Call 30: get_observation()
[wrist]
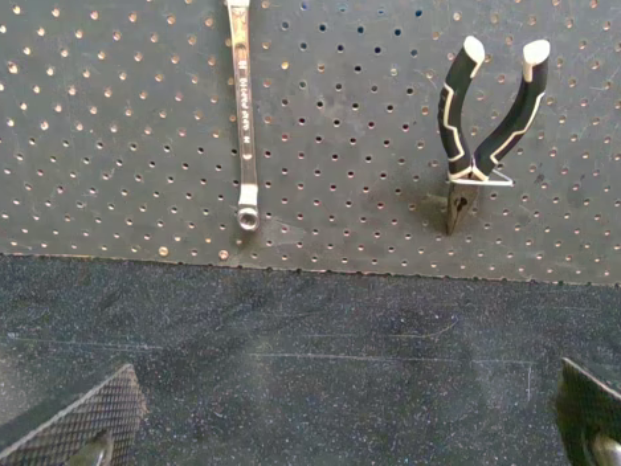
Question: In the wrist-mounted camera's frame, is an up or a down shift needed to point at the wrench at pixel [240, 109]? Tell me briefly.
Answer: Head up to aim at the wrench at pixel [240, 109].

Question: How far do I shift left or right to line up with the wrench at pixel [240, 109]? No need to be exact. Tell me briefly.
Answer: About 9cm to the left, I think.

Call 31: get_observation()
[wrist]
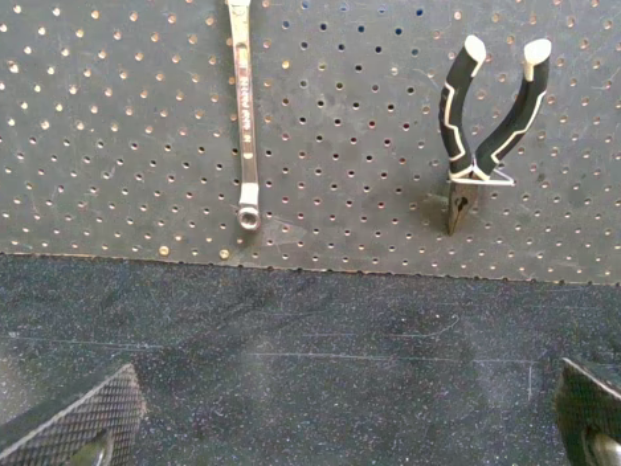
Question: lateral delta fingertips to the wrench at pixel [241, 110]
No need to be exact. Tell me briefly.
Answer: Just about 9cm to the left.

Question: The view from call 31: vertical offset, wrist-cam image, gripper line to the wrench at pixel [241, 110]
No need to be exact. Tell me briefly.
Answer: Roughly 1cm up.

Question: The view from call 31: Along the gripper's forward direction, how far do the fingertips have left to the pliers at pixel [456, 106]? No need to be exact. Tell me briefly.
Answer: 20cm ahead.

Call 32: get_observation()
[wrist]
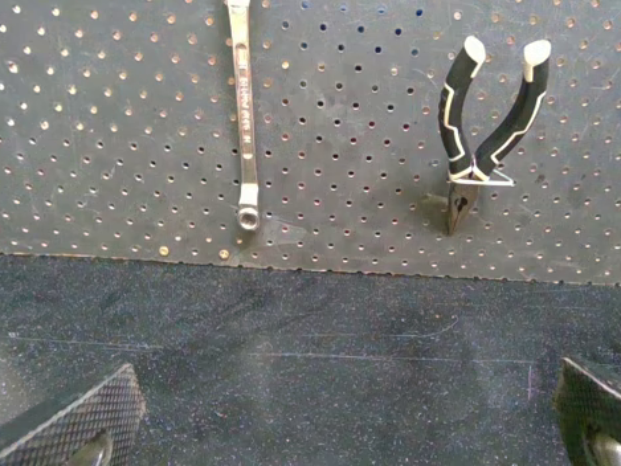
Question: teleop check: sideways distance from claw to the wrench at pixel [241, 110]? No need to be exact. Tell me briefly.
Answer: Roughly 9cm to the left.

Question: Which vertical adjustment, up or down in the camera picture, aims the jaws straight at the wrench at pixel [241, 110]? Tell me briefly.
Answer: Up, in the camera frame.

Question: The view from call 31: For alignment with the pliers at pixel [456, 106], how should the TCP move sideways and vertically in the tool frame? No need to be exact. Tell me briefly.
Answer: 6cm to the right and 2cm up, then it's aligned.

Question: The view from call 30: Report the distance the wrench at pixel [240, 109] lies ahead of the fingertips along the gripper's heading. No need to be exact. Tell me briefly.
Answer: It's 25cm.

